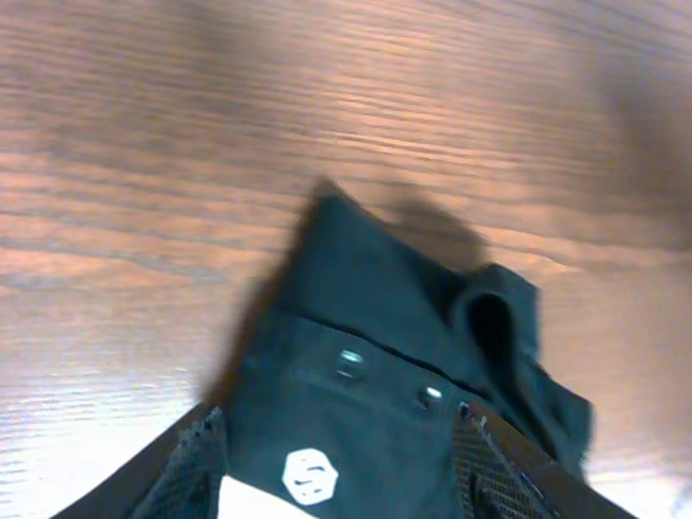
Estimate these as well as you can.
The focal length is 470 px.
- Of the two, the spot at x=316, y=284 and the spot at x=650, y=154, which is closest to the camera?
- the spot at x=316, y=284
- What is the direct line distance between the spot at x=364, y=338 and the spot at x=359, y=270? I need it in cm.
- 3.9 cm
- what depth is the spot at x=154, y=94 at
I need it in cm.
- 25.5 cm
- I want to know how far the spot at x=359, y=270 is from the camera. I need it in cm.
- 25.6 cm
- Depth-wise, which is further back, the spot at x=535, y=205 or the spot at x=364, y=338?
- the spot at x=535, y=205
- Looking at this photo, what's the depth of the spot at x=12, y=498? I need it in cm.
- 21.7 cm
